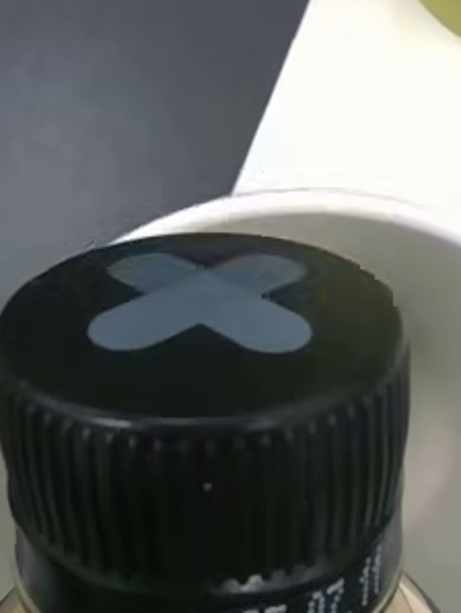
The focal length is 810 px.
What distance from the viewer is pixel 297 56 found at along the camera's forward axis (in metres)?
0.44

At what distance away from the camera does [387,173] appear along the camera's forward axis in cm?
43.6

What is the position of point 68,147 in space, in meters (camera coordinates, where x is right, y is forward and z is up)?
(-0.087, 0.456, 0.084)

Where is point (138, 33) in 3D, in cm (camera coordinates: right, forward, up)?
(-4.8, 45.1, 14.1)

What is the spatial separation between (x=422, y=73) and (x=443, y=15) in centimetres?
2.8

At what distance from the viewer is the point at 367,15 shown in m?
0.44

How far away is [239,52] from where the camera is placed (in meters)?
0.44

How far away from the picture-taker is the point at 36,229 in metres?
0.46

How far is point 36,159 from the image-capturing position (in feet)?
1.50

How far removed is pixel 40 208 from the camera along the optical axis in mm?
457

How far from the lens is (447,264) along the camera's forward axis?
0.22m

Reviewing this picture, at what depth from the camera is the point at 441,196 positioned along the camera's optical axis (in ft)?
1.42

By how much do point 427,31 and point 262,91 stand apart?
87mm

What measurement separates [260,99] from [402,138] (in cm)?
7.6

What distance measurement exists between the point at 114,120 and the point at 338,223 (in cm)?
26.6

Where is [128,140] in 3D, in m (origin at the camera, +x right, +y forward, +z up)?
(-0.054, 0.450, 0.086)
